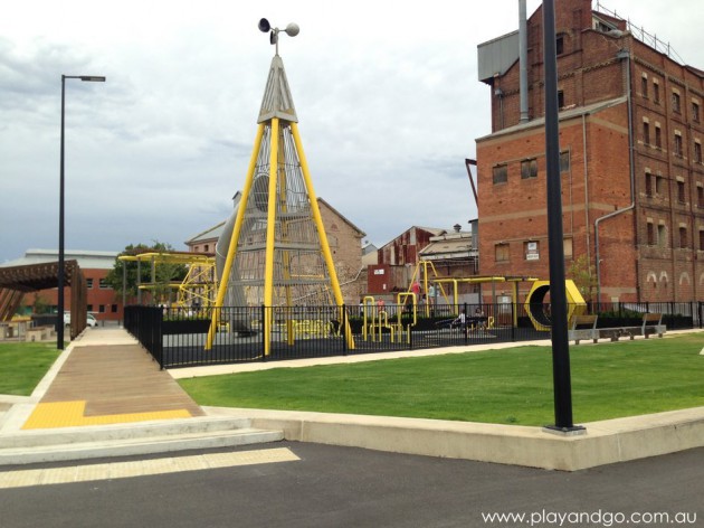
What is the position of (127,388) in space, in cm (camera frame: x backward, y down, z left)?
(-1266, 245, 440)

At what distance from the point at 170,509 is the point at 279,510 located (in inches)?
38.1

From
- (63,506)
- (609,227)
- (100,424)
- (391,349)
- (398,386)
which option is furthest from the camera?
(609,227)

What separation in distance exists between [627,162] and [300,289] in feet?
88.1

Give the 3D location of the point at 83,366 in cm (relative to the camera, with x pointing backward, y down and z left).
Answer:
(-1709, 271, 713)

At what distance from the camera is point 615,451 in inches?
268

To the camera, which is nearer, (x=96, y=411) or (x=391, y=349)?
(x=96, y=411)

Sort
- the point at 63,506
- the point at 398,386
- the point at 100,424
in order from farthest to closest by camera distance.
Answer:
the point at 398,386 > the point at 100,424 > the point at 63,506

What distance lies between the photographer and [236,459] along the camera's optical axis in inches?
295

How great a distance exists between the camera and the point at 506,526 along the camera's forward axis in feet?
16.3

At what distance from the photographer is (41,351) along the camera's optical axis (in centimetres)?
2178

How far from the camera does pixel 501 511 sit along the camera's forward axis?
209 inches

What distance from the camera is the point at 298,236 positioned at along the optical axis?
22.3m

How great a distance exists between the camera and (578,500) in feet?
18.1

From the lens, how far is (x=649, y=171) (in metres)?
42.2

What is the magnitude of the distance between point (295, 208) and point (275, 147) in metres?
2.24

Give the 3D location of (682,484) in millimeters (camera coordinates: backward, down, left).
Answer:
(-5934, 2031, -3039)

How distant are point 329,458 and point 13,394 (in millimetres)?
7428

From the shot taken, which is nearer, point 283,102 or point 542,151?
point 283,102

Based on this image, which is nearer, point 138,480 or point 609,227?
point 138,480

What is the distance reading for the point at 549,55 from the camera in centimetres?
725

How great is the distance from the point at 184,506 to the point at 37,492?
168cm

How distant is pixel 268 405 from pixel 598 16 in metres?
45.1
